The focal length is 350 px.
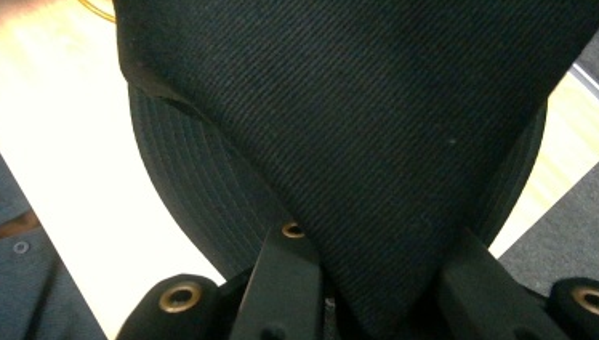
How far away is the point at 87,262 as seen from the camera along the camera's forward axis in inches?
14.81

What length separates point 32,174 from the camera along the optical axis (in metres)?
0.404

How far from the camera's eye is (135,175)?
40.0 cm

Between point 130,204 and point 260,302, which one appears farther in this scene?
point 130,204

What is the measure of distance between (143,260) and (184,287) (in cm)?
34.9

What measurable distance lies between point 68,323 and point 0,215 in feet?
0.462

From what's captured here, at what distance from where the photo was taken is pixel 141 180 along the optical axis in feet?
1.308

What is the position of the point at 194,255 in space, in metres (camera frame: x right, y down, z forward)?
(-0.110, 0.090, 0.375)

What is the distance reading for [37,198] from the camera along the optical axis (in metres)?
0.397

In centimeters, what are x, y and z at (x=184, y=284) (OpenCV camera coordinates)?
(-2.1, 2.1, 6.6)

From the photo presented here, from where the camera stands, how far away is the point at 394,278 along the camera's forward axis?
6.9cm

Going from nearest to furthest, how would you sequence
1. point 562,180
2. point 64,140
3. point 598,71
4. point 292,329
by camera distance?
1. point 292,329
2. point 562,180
3. point 64,140
4. point 598,71

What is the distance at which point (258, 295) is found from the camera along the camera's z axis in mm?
63

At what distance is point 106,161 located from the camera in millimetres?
405

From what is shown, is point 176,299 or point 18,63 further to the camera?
point 18,63

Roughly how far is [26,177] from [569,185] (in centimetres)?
61.6

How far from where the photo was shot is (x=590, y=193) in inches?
39.82

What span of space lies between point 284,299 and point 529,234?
3.788 ft

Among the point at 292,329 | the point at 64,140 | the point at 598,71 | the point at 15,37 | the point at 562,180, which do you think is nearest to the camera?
the point at 292,329

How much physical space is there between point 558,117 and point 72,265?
0.576m

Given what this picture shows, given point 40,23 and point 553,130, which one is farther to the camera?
point 40,23

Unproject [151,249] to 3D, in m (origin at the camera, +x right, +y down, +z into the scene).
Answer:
(-0.157, 0.084, 0.378)

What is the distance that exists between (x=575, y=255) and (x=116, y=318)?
3.786ft
